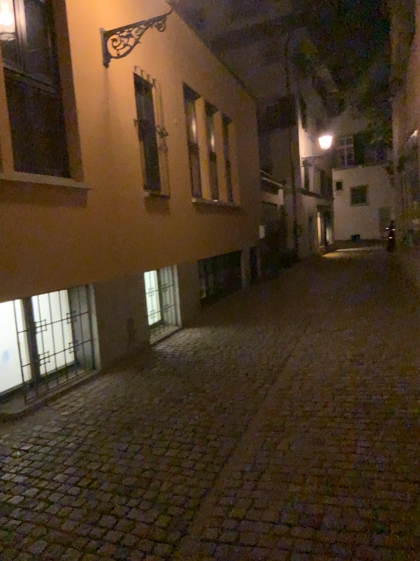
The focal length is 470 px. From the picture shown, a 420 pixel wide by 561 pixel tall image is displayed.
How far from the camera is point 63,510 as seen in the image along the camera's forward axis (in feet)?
8.84

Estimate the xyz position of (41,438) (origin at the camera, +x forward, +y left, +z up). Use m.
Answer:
(3.61, 1.29, -1.26)

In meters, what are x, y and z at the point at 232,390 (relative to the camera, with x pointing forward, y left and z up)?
(4.54, -0.22, -1.12)

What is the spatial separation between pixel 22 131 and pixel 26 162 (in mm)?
265

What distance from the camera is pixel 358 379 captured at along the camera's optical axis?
4426mm

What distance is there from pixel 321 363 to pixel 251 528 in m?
2.74

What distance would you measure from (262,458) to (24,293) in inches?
100

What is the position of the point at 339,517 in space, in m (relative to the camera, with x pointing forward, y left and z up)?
(2.45, -0.68, -1.27)

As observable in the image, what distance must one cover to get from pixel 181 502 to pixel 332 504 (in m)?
0.86

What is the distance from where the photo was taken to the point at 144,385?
480 centimetres

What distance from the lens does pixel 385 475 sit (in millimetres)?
2783

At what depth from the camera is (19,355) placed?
4.39 metres

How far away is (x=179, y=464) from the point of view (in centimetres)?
315

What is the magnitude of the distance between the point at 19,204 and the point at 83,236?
0.90m

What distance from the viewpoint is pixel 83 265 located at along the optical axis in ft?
16.2

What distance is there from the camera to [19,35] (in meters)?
4.11

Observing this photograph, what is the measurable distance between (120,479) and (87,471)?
0.88 feet

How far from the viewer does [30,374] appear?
4512mm
